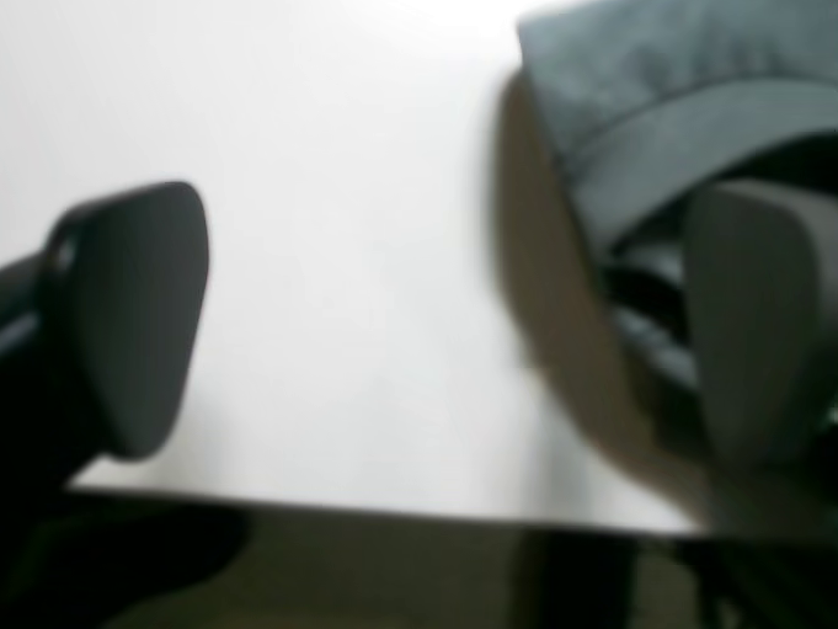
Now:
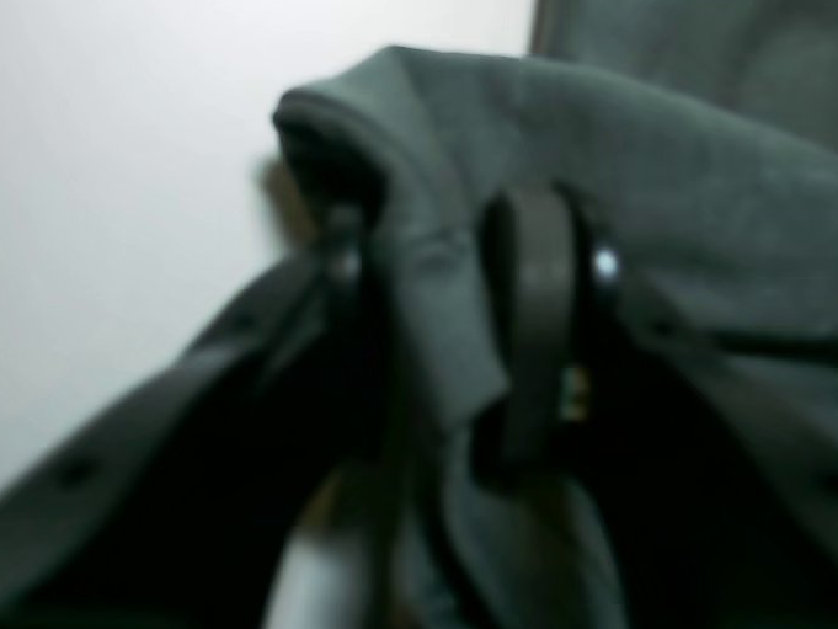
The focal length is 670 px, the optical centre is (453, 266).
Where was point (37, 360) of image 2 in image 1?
[412, 36]
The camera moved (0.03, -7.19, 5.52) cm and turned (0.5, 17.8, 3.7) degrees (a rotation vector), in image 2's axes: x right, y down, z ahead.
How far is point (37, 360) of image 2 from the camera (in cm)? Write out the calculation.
In image 1: (412, 36)
Lens distortion: small
Corrected for the turn = (412, 36) rotated by (-0.5, -17.8, -3.7) degrees = (176, 36)
Parallax in y = 36 - 360 = -324 px
Pixels from centre = 36 - 266 = -230 px
Depth = (focal length × move down - pixels from centre × move ahead) / parallax = (670 × (-7.19) - (-230) × 5.52) / (-324) = (-4817.3 - (-1269.6)) / (-324) = -3547.7 / (-324) = 10.9 cm
